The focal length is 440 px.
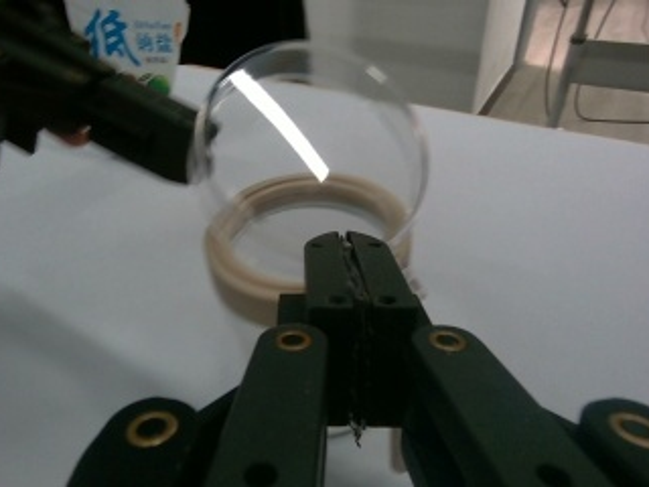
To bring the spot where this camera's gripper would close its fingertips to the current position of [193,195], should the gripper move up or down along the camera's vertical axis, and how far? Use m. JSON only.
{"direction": "up", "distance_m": 0.046}

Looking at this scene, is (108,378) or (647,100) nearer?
(108,378)

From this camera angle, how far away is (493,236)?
1.011ft

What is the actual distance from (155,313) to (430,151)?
276 millimetres

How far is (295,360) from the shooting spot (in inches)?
2.61

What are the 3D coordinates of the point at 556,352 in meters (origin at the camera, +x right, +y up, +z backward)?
(0.120, -0.056, -0.233)

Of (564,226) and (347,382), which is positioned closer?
(347,382)

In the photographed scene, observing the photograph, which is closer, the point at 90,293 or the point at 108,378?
the point at 108,378

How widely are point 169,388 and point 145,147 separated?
12.9cm

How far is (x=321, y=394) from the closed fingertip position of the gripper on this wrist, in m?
0.055

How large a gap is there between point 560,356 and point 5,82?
27.1 centimetres

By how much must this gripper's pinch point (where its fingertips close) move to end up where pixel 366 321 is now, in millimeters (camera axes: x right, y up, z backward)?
(4, -8, 31)

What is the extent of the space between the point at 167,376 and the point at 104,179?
0.235 m

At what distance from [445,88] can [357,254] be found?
5.920 ft

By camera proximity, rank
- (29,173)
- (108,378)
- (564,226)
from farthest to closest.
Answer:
(29,173)
(564,226)
(108,378)

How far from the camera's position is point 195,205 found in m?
0.351

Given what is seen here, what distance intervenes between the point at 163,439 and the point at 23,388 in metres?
0.227

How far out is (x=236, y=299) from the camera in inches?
5.93

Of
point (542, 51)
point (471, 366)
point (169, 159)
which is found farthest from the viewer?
point (542, 51)

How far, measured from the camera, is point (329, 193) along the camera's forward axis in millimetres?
193

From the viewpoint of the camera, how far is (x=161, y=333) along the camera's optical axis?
9.87 inches

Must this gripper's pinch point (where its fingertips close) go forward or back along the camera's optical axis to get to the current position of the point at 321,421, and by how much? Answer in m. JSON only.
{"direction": "back", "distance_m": 0.057}

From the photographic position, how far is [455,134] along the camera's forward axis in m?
0.430

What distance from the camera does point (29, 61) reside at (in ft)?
0.477

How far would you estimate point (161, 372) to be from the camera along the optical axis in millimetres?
231

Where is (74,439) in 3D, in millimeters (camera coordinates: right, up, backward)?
(-119, -93, -203)

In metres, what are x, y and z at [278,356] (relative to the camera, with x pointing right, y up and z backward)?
(-0.007, -0.017, -0.067)
